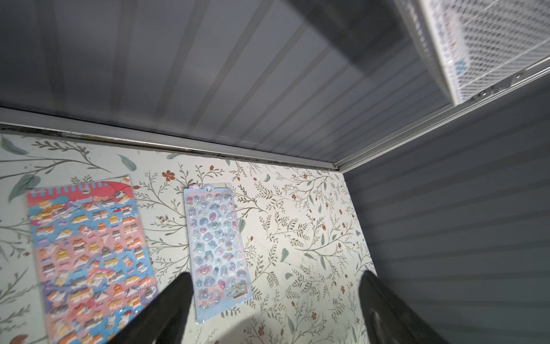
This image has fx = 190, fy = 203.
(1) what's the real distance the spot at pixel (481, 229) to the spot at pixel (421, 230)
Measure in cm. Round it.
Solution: 13 centimetres
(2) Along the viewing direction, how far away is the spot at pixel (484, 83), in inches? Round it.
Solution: 8 inches
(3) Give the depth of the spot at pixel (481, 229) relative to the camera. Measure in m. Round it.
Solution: 0.49 metres
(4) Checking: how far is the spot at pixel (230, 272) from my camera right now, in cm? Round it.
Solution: 33 centimetres
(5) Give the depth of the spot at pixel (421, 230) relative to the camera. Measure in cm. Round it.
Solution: 58 centimetres
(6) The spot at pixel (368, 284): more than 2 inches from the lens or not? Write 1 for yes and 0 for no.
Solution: 1
